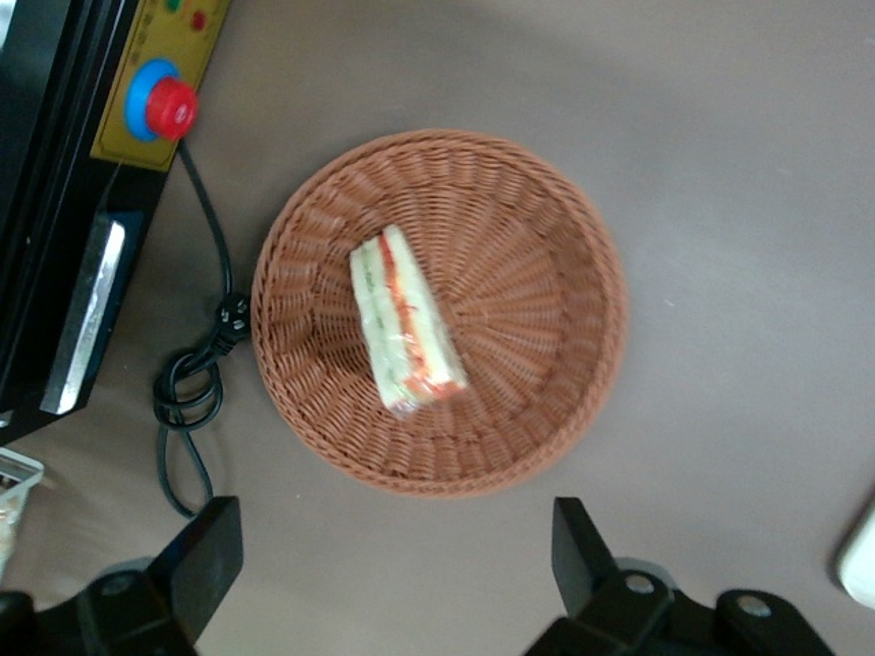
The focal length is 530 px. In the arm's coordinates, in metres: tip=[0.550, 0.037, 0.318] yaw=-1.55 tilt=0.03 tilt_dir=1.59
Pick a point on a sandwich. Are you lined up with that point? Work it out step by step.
Sandwich: pixel (404, 335)
Going straight down, the gripper lands at: (430, 367)
Offset right in the image ≈ -0.020 m
Offset up in the image ≈ 0.017 m
Image right, in the arm's axes = (cos(yaw), sin(yaw)) = (cos(-1.55), sin(-1.55)) = (0.021, -1.000)
Image up, in the arm's axes = (-sin(yaw), cos(yaw)) = (1.000, 0.021)
Move = offset right × image right + offset up × image up = -0.020 × (0.021, -1.000) + 0.017 × (1.000, 0.021) = (0.017, 0.020) m
New position = tip + move = (0.550, 0.037) + (0.017, 0.020) = (0.567, 0.057) m
Length of the move = √(0.017² + 0.020²) = 0.026 m
Lined up (within 0.02 m)? 0.026 ≥ 0.02, so no
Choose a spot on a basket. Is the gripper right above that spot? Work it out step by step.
Basket: pixel (547, 274)
Going straight down, the gripper lands at: (430, 367)
Offset right in the image ≈ 0.093 m
Offset up in the image ≈ 0.054 m
Image right, in the arm's axes = (cos(yaw), sin(yaw)) = (cos(-1.55), sin(-1.55)) = (0.021, -1.000)
Image up, in the arm's axes = (-sin(yaw), cos(yaw)) = (1.000, 0.021)
Move = offset right × image right + offset up × image up = 0.093 × (0.021, -1.000) + 0.054 × (1.000, 0.021) = (0.056, -0.092) m
New position = tip + move = (0.550, 0.037) + (0.056, -0.092) = (0.606, -0.055) m
Length of the move = √(0.056² + (-0.092)²) = 0.108 m
Lined up (within 0.02 m)? 0.108 ≥ 0.02, so no
